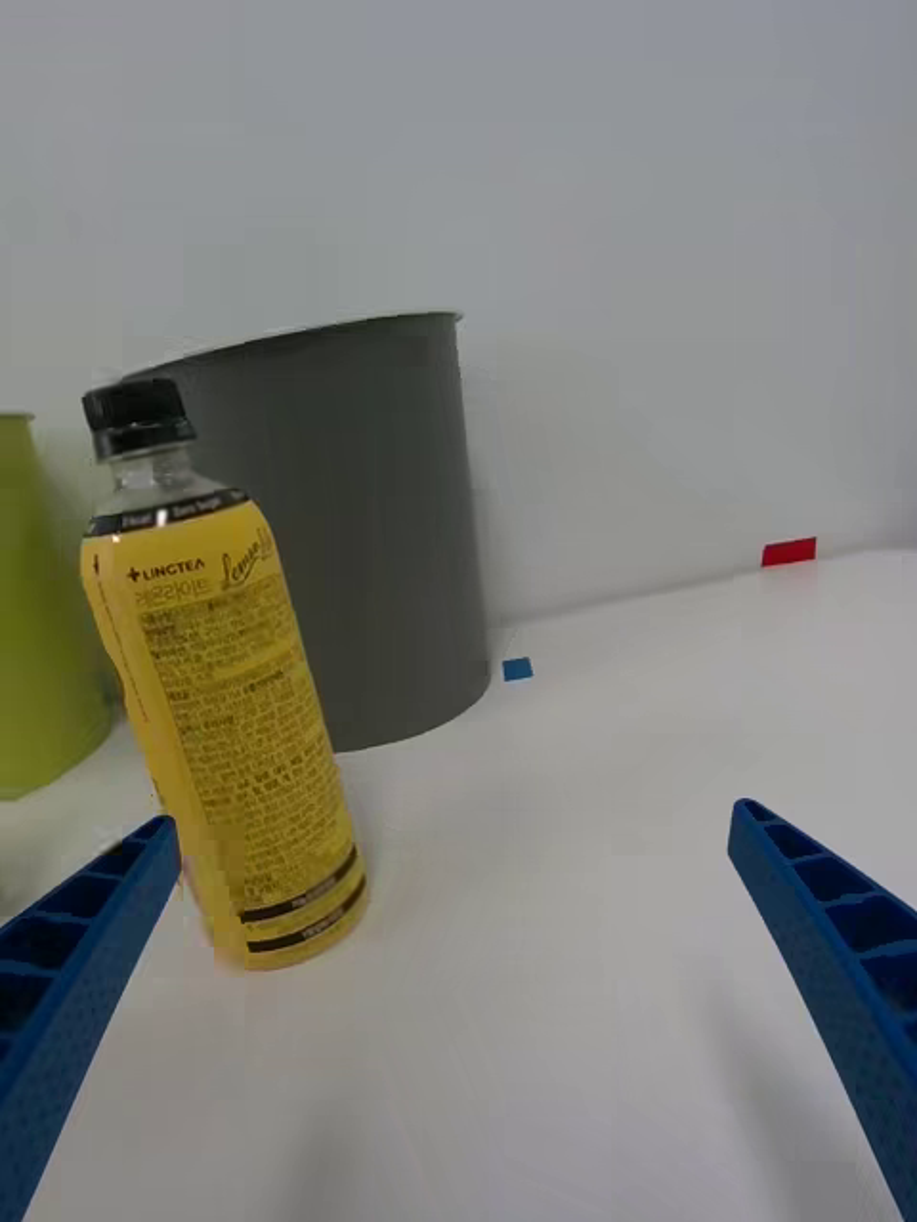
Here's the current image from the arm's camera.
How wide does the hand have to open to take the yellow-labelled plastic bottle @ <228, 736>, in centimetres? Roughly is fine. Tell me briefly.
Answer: About 6 cm.
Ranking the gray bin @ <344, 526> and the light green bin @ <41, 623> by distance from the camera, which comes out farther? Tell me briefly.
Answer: Looks like the light green bin.
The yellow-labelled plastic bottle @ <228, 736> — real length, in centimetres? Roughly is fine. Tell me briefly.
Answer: Roughly 20 cm at its longest.
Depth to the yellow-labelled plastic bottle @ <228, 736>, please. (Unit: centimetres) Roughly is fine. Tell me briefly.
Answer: Roughly 24 cm.
